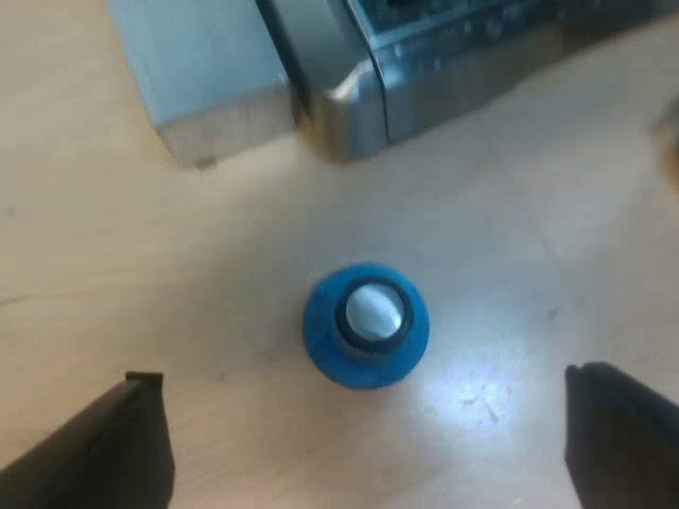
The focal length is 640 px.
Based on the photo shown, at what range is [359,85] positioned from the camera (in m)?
0.229

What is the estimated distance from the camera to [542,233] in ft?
0.904

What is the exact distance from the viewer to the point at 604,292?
0.272 metres

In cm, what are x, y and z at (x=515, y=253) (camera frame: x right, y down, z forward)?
(7.1, -0.7, 27.3)

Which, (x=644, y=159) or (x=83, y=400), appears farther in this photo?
(x=644, y=159)

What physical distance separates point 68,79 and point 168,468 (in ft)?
0.716

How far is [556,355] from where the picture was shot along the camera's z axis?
266mm

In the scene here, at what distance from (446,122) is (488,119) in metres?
0.019

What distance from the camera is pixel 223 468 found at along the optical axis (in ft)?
0.829

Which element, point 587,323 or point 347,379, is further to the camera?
point 587,323

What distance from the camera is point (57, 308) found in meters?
0.261

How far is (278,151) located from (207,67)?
5.5cm

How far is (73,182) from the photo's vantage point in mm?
271

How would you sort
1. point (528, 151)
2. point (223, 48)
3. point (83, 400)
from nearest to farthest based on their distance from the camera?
point (223, 48) < point (83, 400) < point (528, 151)

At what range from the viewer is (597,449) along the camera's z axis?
0.107 m

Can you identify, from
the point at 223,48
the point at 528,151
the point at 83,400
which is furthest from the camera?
the point at 528,151

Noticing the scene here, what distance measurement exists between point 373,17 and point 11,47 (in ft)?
0.540

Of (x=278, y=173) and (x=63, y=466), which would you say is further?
(x=278, y=173)

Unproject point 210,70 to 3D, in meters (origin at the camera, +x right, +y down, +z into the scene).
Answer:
(-0.049, -0.071, 0.229)

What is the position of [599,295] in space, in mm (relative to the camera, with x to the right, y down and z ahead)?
(106, 10, 271)

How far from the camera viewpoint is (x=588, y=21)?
25.1 cm

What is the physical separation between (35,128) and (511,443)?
0.778 feet

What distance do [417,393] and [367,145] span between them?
0.103m
